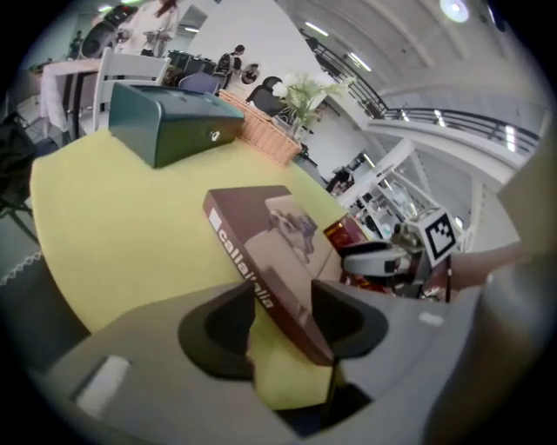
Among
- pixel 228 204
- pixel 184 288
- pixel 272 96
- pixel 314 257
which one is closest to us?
pixel 184 288

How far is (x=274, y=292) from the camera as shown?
10.7 centimetres

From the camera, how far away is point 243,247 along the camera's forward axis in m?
0.12

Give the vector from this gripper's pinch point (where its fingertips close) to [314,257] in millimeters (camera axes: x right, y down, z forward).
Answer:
(40, 5, 64)

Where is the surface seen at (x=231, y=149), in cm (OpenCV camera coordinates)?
(-11.6, -16.4, 28.8)

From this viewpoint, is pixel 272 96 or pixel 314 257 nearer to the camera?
pixel 314 257

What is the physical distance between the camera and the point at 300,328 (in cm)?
9.8

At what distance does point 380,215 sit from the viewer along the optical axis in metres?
2.01

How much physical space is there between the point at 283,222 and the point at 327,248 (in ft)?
0.31

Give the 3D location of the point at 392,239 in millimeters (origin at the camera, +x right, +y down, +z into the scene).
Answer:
(215, 45, 204)

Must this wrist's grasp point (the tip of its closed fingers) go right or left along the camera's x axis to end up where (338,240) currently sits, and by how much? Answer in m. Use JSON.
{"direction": "right", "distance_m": 0.131}

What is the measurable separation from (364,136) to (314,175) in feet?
8.97

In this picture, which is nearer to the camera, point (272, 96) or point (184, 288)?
point (184, 288)

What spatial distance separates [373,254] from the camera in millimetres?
170

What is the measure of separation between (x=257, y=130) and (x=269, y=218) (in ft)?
1.05

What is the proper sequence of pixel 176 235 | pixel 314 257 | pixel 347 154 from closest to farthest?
pixel 176 235, pixel 314 257, pixel 347 154

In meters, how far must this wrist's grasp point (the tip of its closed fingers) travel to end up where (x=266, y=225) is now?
0.07

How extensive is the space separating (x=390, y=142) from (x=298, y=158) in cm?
295.1

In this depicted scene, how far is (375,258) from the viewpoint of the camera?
0.16 meters

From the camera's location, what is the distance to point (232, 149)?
0.29m

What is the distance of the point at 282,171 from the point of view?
15.60 inches

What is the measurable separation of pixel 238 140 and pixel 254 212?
0.30m

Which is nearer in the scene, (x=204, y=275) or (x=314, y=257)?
(x=204, y=275)

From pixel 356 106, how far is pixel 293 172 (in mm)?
4842

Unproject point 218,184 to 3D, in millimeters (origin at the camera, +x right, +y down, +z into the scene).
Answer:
(-95, -49, 189)

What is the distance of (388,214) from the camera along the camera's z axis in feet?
6.15

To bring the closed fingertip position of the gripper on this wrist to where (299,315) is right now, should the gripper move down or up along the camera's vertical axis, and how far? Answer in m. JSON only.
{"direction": "down", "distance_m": 0.040}
